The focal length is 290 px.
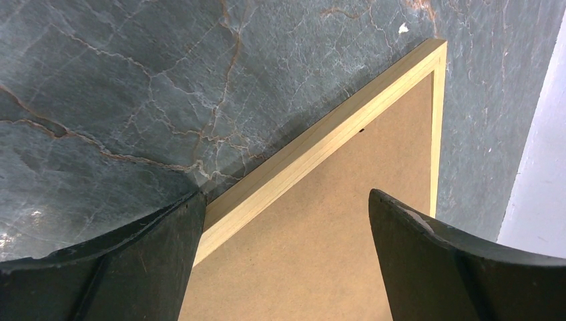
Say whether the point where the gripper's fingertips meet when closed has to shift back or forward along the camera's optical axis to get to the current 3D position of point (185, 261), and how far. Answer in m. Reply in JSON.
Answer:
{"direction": "back", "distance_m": 0.025}

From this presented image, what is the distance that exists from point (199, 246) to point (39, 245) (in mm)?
65

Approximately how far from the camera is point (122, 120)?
114 millimetres

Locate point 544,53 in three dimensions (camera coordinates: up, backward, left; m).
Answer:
(0.149, -0.397, -0.356)

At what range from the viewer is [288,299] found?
22.5cm

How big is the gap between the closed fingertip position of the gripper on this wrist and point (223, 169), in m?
0.04

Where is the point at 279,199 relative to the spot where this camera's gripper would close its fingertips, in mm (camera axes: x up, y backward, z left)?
(-4, -25, 3)

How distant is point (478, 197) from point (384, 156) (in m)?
0.36

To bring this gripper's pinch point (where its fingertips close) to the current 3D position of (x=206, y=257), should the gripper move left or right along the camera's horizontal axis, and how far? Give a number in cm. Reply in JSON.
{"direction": "left", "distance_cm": 4.2}

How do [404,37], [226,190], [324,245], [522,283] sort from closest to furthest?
[522,283]
[226,190]
[404,37]
[324,245]

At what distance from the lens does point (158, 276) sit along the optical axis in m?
0.10

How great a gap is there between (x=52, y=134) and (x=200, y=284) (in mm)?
105

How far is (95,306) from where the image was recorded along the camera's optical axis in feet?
0.22

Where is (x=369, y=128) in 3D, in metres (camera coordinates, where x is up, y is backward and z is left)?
(0.023, -0.201, -0.057)

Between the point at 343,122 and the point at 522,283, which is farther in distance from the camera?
the point at 343,122

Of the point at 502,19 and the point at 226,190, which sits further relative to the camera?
the point at 502,19

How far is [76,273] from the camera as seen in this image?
0.06 metres

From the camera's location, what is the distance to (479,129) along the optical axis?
362mm

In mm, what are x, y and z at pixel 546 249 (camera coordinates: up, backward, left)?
(-221, -724, -657)

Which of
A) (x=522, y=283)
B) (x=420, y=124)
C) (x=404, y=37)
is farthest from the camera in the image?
(x=420, y=124)

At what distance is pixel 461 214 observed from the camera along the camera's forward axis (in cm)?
46.8

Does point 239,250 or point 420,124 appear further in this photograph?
point 420,124

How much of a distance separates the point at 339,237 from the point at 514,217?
2.404 feet

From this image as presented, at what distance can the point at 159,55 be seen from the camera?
113mm

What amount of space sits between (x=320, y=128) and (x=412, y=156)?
0.409ft

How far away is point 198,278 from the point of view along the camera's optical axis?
15.9 cm

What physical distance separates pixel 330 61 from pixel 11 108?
14.3 centimetres
